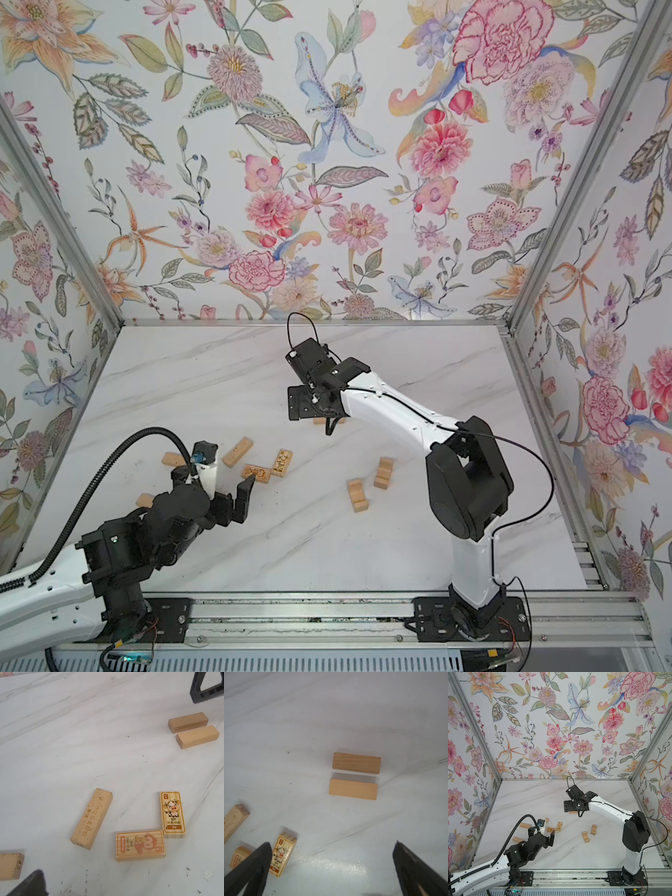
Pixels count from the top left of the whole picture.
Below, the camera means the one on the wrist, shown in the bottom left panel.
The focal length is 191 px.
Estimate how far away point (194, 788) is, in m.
0.300
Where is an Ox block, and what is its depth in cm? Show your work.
Pixel: (173, 815)
Edge pixels: (170, 792), (174, 834)
Apparent size = sqrt((174 - 170)^2 + (834 - 792)^2) = 42 px
True size: about 5.7 cm
Distance from the camera = focal length * true size / apparent size = 191 * 5.7 / 42 = 25.9 cm
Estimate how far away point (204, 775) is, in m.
0.314
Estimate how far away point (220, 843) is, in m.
0.251
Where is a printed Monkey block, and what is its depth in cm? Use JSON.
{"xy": [140, 844], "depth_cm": 23.4}
